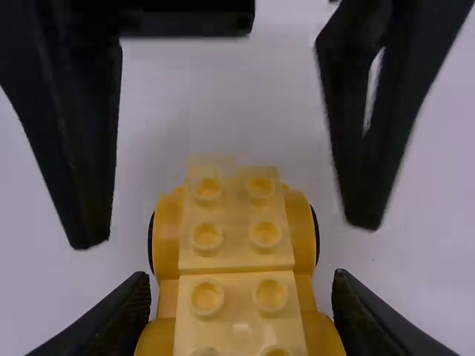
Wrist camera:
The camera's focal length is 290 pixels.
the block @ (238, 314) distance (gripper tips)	26mm.
